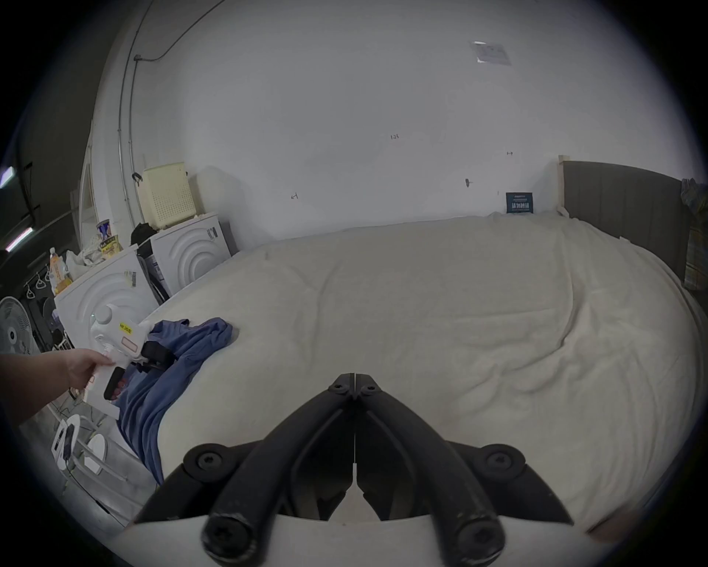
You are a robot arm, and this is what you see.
**I want to know how far the spot at (453, 202) is from the camera. Reply in plain English.**
The distance between the lens and the spot at (453, 202) is 97.4cm.

**What's the camera's distance to the spot at (513, 215)? Reply in plain English.**
From where the picture was taken, the spot at (513, 215) is about 80.6cm away.

**The spot at (214, 131) — depth? Reply in plain English.**
As far as I can tell, the spot at (214, 131) is 106.5cm from the camera.

**From where the camera is, is the spot at (396, 416) the more distant one compared to the spot at (365, 263)?**
no

**I'm checking: the spot at (304, 197) further than 70cm from the camera?**
yes

